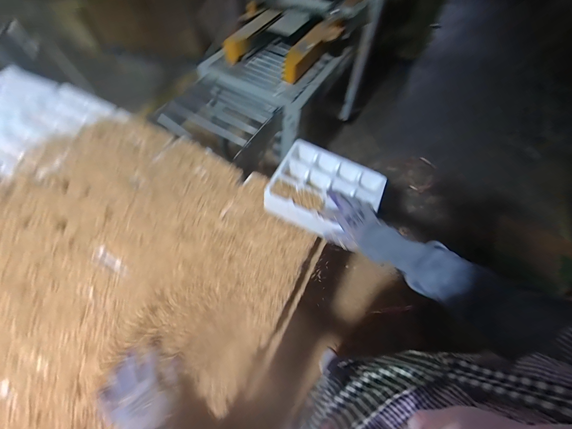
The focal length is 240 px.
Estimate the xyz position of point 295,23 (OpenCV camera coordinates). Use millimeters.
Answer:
(37, -811, 1035)

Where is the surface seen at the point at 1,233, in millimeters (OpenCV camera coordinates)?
(-665, 45, 569)

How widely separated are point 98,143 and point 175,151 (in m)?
0.23

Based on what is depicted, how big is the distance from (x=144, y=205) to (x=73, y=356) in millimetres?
331

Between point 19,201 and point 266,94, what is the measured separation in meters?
0.84

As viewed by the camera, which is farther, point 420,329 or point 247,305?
point 420,329

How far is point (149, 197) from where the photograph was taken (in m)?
0.63

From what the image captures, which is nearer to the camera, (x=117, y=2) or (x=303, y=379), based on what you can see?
(x=303, y=379)

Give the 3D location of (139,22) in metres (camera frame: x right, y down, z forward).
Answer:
(-1.131, -1.483, 1.881)

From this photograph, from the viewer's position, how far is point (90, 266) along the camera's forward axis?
54.5 centimetres

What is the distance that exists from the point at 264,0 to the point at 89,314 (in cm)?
131.3

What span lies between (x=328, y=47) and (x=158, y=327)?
1.18m

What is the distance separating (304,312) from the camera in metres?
1.22

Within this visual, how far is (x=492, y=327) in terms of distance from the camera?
1.194 feet

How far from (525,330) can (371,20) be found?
1.24 metres

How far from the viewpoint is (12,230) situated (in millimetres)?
573

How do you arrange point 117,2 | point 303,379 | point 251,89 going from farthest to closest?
point 117,2
point 303,379
point 251,89

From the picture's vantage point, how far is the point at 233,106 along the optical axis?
1.04 m

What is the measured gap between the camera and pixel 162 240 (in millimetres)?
572

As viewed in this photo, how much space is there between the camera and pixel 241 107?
40.48 inches

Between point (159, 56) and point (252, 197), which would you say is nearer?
point (252, 197)

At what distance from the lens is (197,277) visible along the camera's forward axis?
0.53 metres

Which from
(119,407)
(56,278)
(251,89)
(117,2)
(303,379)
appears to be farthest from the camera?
(117,2)
